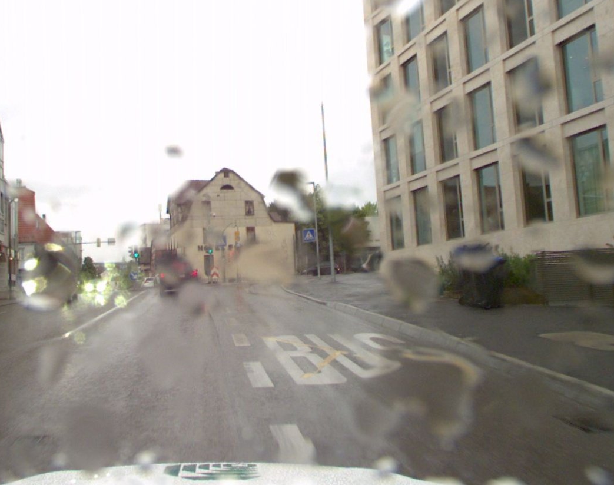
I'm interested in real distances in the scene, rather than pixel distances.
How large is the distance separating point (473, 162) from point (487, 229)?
326 centimetres

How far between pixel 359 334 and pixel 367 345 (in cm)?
129

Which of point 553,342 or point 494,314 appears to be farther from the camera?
point 494,314

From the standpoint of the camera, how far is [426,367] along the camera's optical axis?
25.2 feet

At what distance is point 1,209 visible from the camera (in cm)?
2770

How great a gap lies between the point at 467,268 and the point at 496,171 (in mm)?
16290

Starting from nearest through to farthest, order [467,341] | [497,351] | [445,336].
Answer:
[497,351] < [467,341] < [445,336]

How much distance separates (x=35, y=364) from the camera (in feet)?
25.4

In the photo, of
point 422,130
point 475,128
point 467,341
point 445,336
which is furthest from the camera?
point 422,130

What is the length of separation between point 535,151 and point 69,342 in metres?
22.2

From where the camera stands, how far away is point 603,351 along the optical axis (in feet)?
25.6

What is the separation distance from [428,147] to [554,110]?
28.1 feet

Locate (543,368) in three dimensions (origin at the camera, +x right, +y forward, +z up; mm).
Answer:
(2553, 7023, -1402)

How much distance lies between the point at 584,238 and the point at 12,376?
22107 mm

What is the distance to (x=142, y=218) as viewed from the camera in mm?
34166

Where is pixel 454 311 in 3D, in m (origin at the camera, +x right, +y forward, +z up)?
(2.83, 12.40, -1.40)

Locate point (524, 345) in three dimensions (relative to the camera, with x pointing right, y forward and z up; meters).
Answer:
(2.80, 8.34, -1.37)

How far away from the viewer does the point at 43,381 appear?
21.4 ft

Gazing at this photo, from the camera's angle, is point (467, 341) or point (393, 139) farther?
point (393, 139)

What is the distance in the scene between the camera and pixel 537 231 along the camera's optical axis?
26.1 m

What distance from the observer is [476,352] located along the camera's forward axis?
8379 mm

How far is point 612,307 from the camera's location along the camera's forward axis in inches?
518
